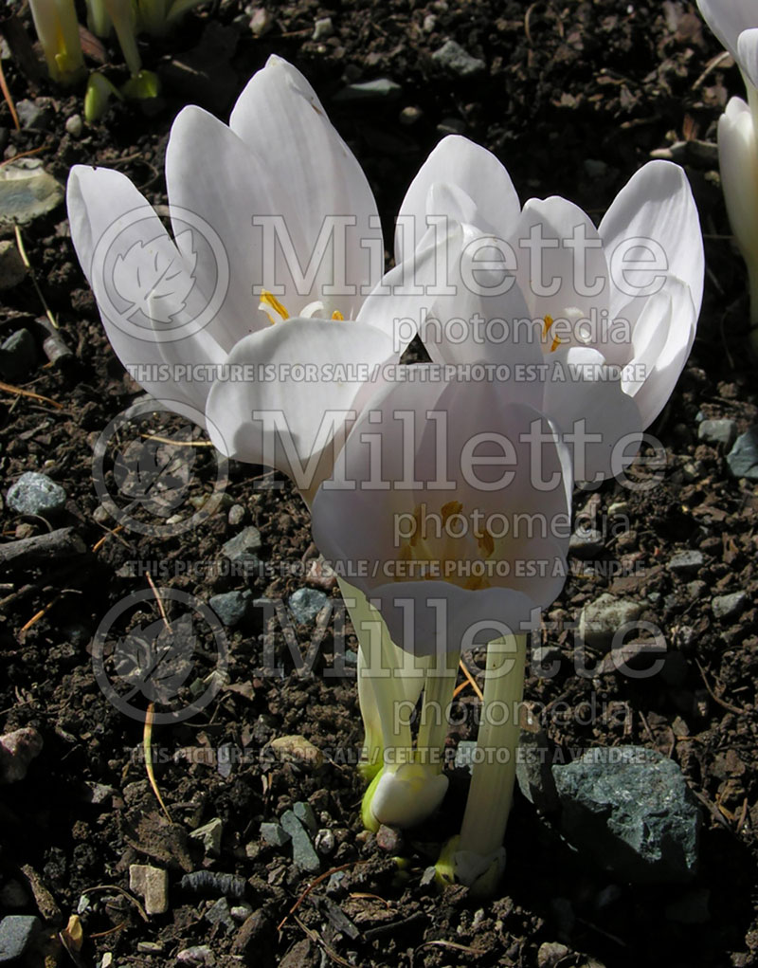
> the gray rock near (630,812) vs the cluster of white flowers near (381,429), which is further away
the gray rock
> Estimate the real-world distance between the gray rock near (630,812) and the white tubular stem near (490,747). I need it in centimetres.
about 4.0 centimetres
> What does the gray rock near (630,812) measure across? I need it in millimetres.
about 28 millimetres
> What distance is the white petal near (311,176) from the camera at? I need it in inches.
about 13.2 inches
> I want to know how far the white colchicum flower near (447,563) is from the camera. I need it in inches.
about 13.2 inches
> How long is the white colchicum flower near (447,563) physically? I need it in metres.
about 0.112 metres
